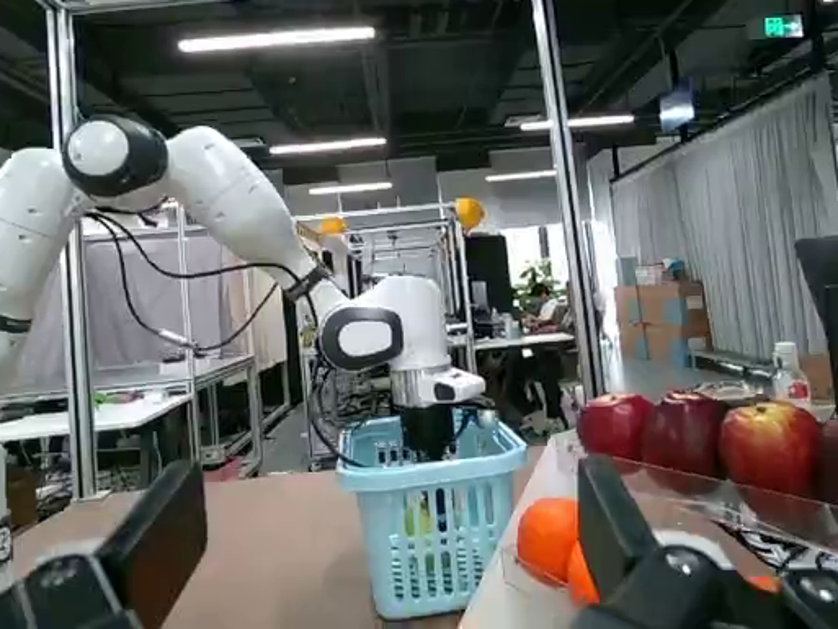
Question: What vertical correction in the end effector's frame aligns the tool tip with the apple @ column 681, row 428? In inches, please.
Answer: The up/down move of the end effector in its own frame that lines it up with the apple @ column 681, row 428 is 5.7in down.

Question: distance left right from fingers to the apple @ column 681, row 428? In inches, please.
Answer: The side-to-side move that centers the gripper on the apple @ column 681, row 428 is 8.5in right.

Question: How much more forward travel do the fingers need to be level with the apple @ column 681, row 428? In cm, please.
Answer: Along the gripper's pointing direction, the apple @ column 681, row 428 lies ahead of the fingertips by 35.6cm.

